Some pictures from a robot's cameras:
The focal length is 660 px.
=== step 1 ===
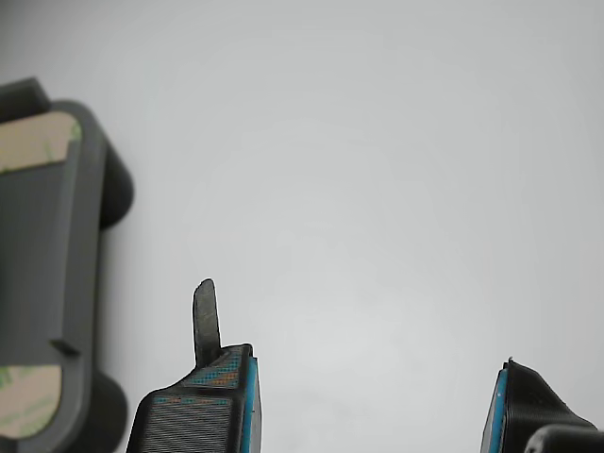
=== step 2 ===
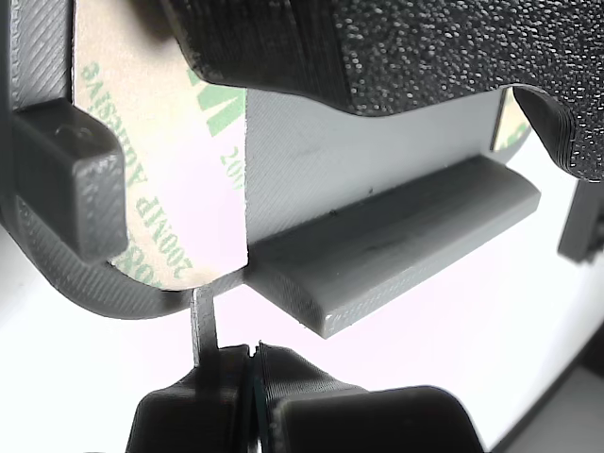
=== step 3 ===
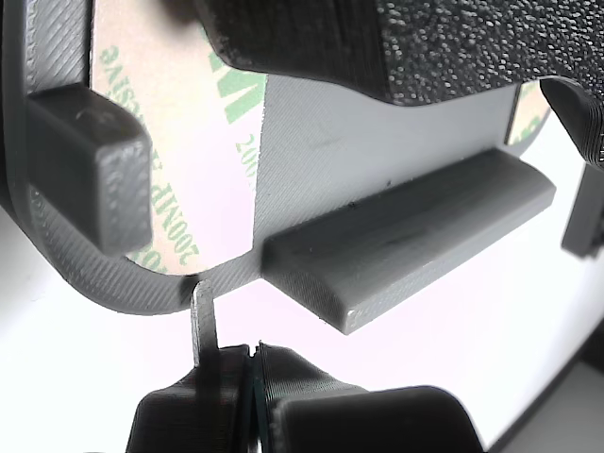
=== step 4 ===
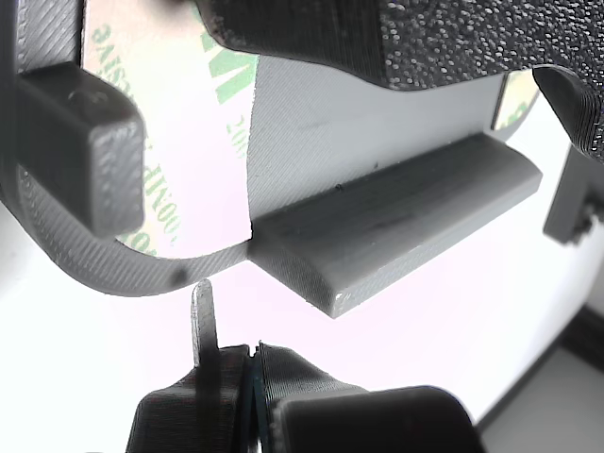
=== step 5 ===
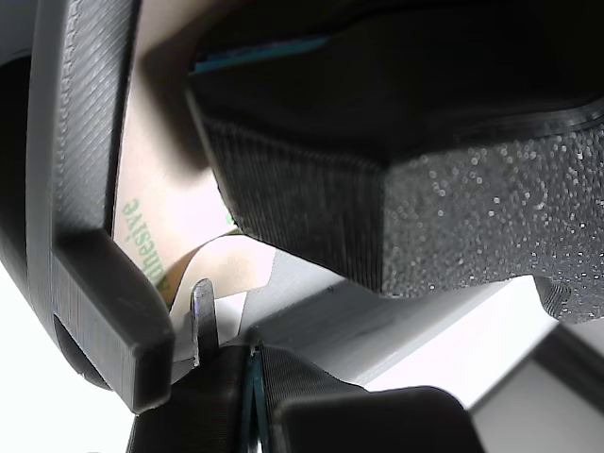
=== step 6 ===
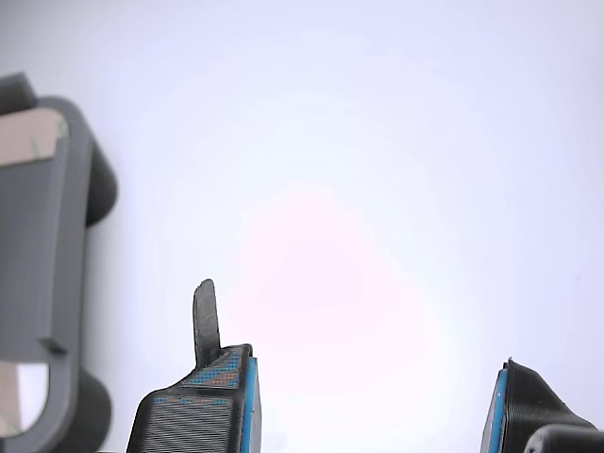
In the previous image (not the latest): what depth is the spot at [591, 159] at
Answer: around 0.062 metres
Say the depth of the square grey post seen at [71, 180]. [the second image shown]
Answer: around 0.062 metres
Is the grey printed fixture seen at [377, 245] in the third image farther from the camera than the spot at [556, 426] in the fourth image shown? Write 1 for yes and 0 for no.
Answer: 0
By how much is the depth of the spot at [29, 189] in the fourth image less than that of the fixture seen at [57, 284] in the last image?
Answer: 0.159 metres
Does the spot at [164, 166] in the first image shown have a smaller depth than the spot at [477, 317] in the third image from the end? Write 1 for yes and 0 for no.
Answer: 1
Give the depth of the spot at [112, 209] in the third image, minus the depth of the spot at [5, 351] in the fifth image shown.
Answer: -0.091 metres
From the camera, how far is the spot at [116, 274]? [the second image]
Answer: around 0.098 metres
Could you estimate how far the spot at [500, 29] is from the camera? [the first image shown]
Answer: around 0.353 metres
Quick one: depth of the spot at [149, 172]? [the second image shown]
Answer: around 0.093 metres
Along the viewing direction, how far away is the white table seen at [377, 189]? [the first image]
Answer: around 0.316 metres
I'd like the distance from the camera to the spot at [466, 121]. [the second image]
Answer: around 0.161 metres
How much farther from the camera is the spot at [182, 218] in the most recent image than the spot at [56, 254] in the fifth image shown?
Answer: 0.242 metres
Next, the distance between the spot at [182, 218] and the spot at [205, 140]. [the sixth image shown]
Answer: around 0.047 metres
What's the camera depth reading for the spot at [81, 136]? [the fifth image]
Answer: around 0.073 metres
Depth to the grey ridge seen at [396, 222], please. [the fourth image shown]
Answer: around 0.125 metres
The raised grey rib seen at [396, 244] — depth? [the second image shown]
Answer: around 0.129 metres
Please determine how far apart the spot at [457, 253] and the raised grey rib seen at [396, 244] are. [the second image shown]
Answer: around 0.018 metres
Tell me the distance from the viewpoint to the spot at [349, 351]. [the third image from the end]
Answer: around 0.310 metres
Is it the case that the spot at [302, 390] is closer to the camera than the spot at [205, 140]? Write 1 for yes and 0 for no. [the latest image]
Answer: 1
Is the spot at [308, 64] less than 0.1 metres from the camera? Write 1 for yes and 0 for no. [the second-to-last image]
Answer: 1
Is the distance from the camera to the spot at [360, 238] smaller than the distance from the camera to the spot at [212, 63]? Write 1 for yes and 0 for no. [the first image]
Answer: 1
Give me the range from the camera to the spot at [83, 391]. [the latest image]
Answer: around 0.261 metres
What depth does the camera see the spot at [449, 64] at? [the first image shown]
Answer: around 0.345 metres
